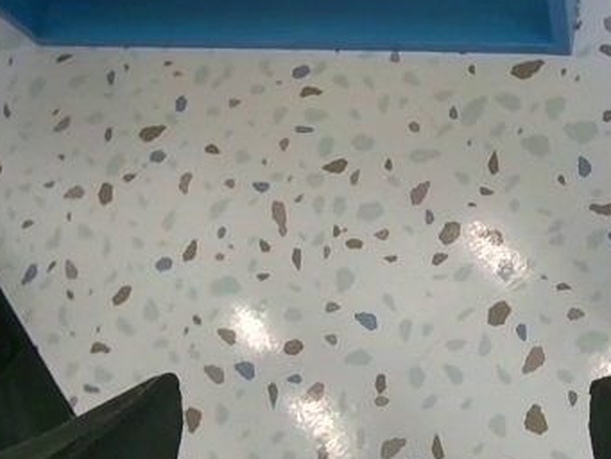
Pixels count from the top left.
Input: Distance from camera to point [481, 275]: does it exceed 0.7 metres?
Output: No
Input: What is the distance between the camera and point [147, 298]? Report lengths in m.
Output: 0.598 metres
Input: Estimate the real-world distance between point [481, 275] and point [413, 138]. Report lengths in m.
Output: 0.124 metres
